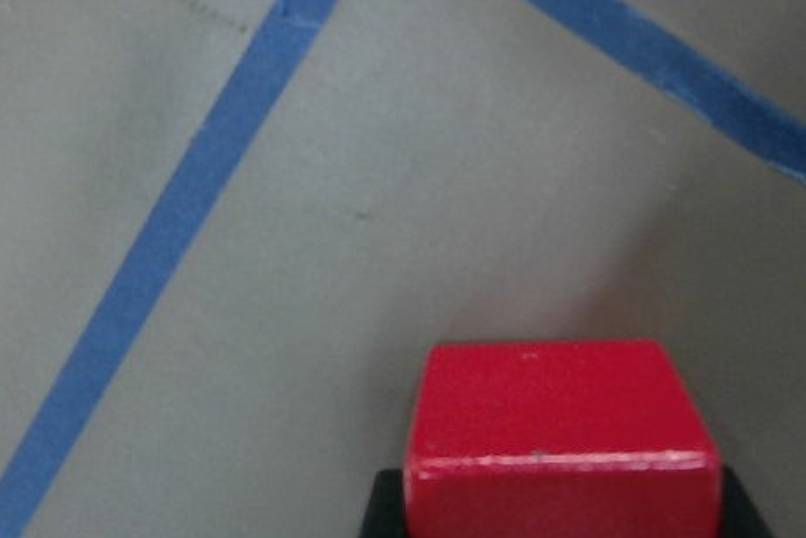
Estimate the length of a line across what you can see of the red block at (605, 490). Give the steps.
Physical size ≈ 4.7 cm
Opposite edges: (406, 490), (719, 490)
Size in pixels = 719 - 406 = 313 px
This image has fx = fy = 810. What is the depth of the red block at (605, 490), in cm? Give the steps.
Depth = focal length * physical size / size in pixels = 810 * 4.7 / 313 = 12.2 cm
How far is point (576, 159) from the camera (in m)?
0.16
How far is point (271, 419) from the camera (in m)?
0.18
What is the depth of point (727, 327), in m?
0.17
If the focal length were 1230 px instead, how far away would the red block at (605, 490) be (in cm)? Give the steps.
Depth = focal length * physical size / size in pixels = 1230 * 4.7 / 313 = 18.5 cm
